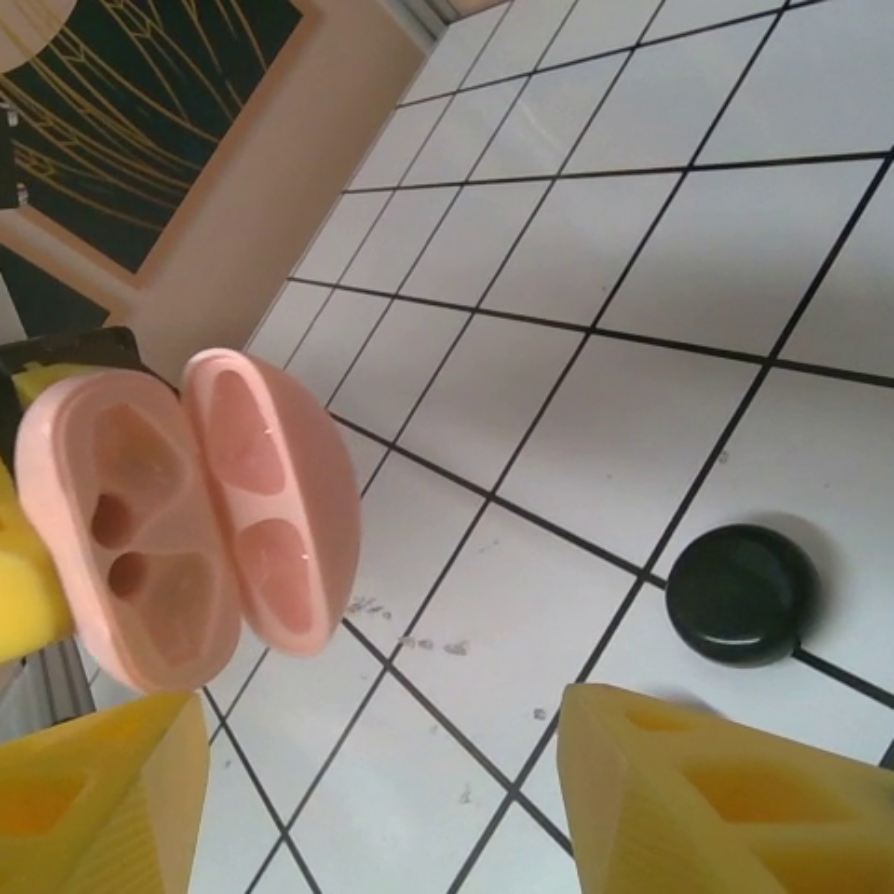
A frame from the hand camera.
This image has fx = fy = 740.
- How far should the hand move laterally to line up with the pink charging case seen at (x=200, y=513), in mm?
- Left by 27 mm.
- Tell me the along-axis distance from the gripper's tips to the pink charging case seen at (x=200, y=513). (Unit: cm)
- 2.6 cm.
